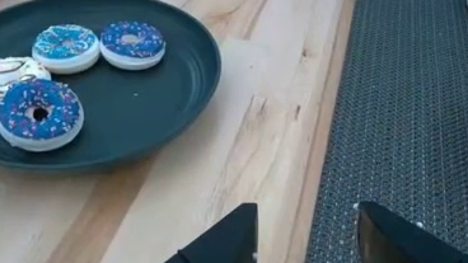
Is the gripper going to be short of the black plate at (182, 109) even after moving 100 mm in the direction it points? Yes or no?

yes

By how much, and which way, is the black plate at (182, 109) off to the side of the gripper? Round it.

left 3 in

